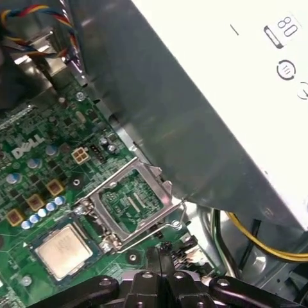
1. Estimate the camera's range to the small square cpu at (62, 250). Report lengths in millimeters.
192
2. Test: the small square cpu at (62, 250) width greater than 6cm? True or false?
false
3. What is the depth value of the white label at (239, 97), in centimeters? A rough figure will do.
7
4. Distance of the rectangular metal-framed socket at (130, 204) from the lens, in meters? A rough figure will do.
0.21
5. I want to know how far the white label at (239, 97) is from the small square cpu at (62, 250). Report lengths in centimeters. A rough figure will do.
17
